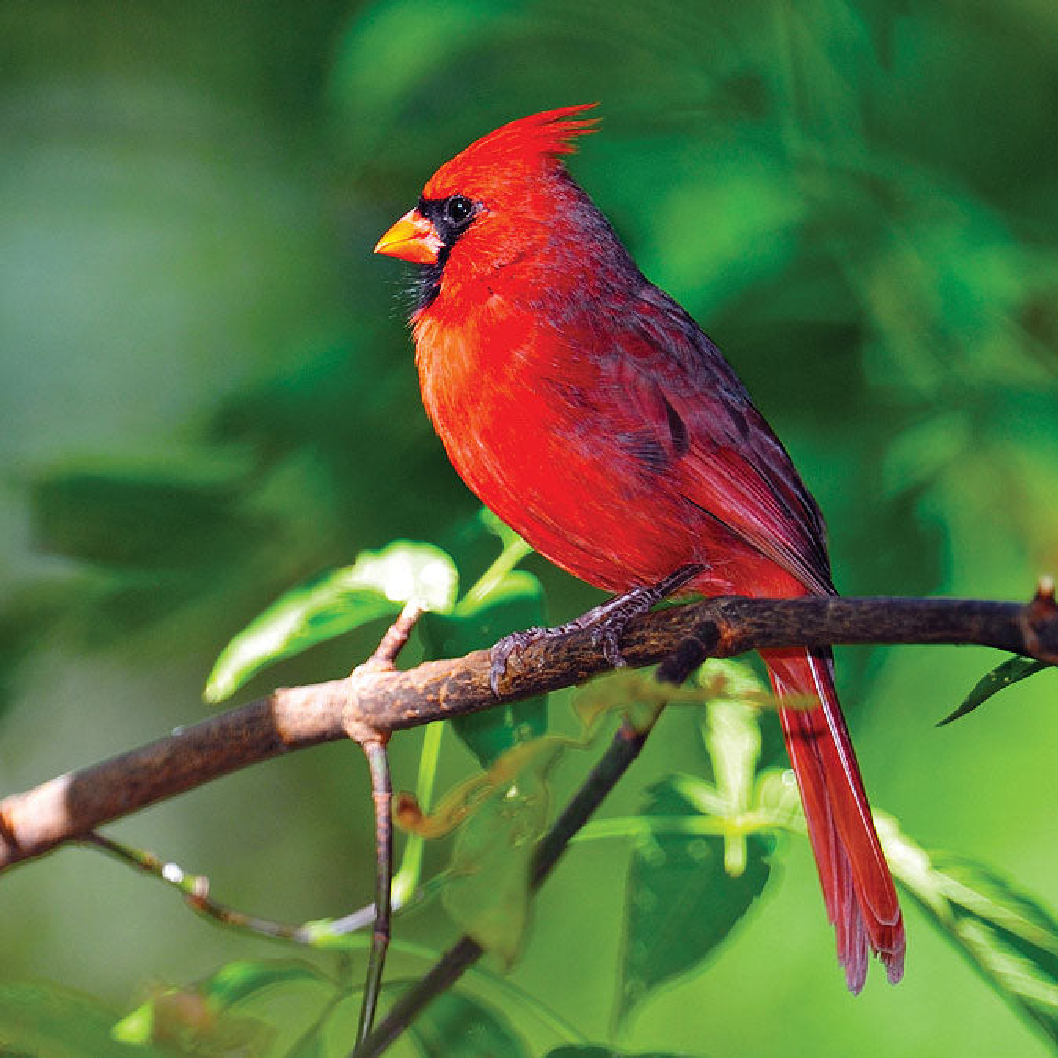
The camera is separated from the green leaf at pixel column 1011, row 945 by 0.488 m.
